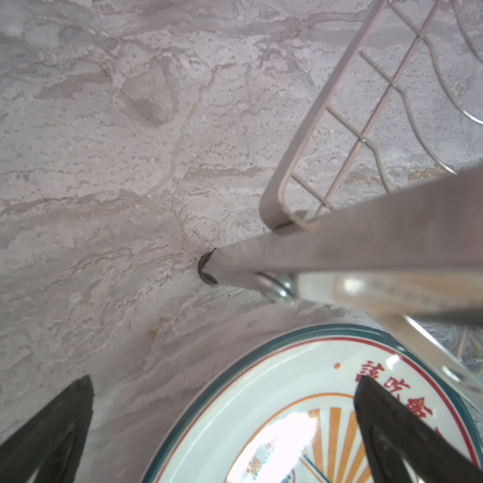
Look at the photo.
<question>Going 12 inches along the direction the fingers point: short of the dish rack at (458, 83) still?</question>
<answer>No.</answer>
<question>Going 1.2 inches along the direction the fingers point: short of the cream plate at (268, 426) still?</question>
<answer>No.</answer>
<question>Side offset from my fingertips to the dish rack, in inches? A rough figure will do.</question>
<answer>7 inches to the right.</answer>
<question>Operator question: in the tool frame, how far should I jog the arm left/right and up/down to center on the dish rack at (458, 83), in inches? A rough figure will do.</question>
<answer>Aligning the claw with the dish rack at (458, 83) in the gripper's own frame takes 7 inches to the right and 4 inches up.</answer>
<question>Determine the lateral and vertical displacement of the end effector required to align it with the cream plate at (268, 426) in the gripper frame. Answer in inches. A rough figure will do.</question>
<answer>Go 1 inch to the right and 2 inches down.</answer>
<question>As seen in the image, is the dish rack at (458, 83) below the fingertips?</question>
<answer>No.</answer>
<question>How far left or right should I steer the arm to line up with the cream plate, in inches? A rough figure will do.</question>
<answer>1 inch to the right.</answer>
